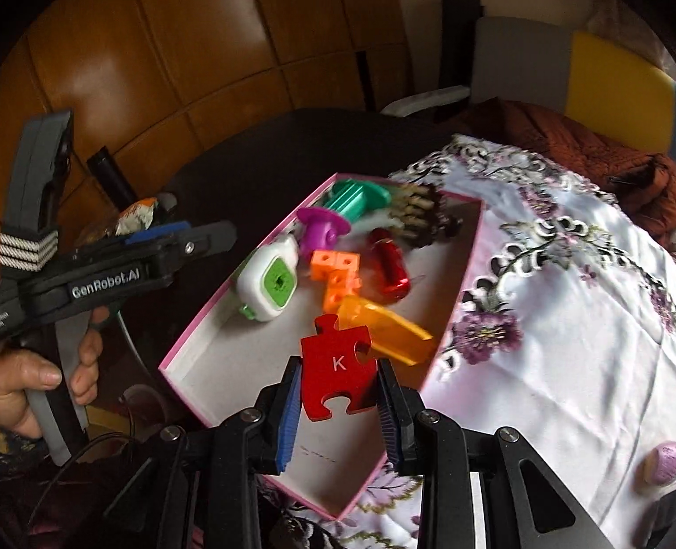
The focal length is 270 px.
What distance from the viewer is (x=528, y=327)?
0.178 metres

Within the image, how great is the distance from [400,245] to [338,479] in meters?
0.210

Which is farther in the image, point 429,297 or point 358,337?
point 429,297

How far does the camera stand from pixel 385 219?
0.953 feet

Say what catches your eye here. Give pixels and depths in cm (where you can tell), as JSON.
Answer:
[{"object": "red metallic cylinder", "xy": [391, 267], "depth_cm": 21.6}, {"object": "orange cube blocks", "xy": [336, 272], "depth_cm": 22.5}, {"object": "orange translucent scoop", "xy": [384, 329], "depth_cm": 17.4}, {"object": "pink-rimmed box", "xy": [462, 265]}, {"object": "green spool", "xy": [356, 195], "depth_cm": 28.1}, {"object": "white flowered cloth", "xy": [560, 294], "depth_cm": 18.6}]

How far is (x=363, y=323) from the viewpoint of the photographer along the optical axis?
0.584ft

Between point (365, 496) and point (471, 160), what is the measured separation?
16.48 inches

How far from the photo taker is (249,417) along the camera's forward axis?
0.237 feet

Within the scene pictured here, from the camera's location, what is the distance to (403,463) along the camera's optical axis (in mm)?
61

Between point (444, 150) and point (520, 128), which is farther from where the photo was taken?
point (520, 128)

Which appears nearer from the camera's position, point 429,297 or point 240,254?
point 429,297

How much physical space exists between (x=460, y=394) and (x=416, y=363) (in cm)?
4.5

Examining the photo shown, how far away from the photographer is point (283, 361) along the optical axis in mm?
202

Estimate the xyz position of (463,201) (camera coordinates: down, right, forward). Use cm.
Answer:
(-7.8, 13.0, 25.4)

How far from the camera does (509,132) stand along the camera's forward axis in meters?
0.501

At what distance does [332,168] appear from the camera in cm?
40.6

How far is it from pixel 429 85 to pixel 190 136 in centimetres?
119.0

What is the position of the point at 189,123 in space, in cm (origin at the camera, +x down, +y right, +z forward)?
(-51.3, -49.1, 70.0)
